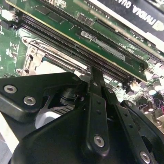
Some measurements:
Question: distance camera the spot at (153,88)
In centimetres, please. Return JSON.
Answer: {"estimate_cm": 15.9}

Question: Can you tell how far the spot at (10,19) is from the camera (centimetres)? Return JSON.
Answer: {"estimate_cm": 12.6}

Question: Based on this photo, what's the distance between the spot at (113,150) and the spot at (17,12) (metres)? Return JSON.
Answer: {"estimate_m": 0.139}

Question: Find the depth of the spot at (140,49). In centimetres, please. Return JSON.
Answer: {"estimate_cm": 12.6}

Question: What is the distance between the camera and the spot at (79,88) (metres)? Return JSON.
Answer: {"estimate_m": 0.120}

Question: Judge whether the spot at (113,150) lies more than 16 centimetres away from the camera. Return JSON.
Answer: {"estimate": false}

